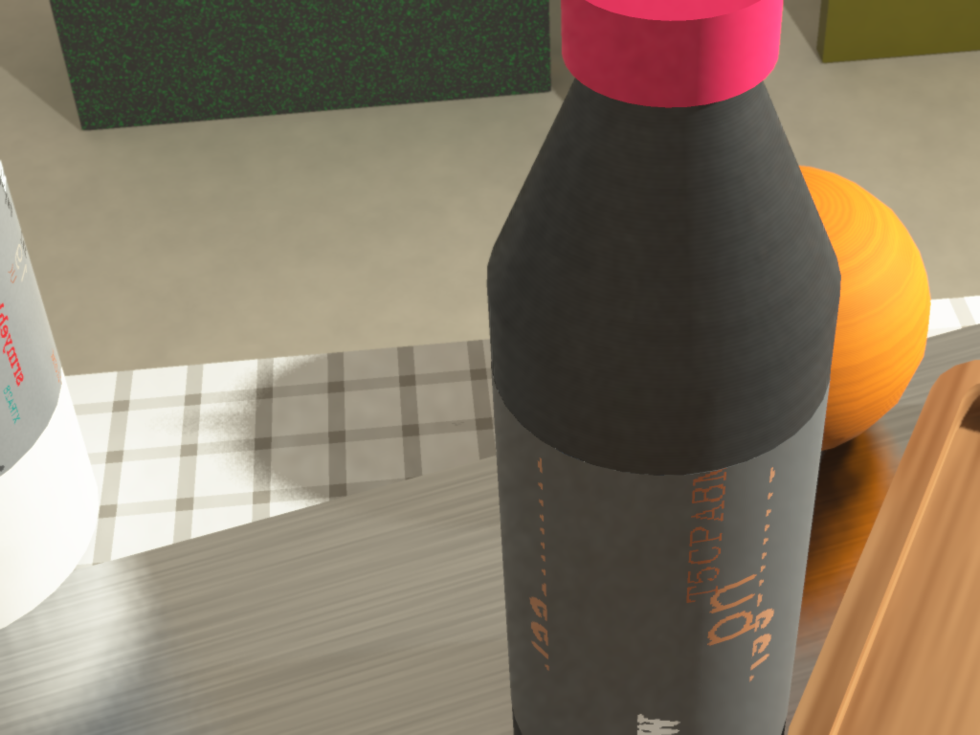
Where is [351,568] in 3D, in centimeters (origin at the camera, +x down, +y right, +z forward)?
(4.6, -3.1, 37.2)

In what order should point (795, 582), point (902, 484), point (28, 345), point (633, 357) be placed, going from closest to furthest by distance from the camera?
point (633, 357)
point (795, 582)
point (28, 345)
point (902, 484)

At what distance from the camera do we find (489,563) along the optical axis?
0.371 meters

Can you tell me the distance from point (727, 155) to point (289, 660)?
0.576ft

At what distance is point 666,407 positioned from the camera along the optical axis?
0.777ft

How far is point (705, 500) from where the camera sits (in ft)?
0.821

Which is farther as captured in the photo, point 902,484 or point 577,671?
point 902,484

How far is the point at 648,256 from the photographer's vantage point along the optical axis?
228 millimetres

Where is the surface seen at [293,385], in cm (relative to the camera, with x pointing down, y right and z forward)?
(0.5, -5.0, 41.9)

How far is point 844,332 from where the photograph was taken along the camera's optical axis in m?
0.350

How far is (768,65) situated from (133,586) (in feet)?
0.693

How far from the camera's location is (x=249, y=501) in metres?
0.390

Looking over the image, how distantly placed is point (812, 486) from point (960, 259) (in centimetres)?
161.0

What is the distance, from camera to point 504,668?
1.146 feet

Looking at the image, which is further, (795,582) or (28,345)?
(28,345)

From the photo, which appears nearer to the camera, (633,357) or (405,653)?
(633,357)

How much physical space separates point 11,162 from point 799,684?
183.8 cm

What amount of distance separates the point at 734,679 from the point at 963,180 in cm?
172.8

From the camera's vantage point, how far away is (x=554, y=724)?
301mm

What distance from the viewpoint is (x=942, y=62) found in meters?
2.101

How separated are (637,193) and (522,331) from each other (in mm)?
30

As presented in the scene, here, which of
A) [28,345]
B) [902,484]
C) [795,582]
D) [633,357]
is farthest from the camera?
[902,484]

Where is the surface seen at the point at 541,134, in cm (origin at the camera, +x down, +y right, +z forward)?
(-28.7, 6.3, 202.2)
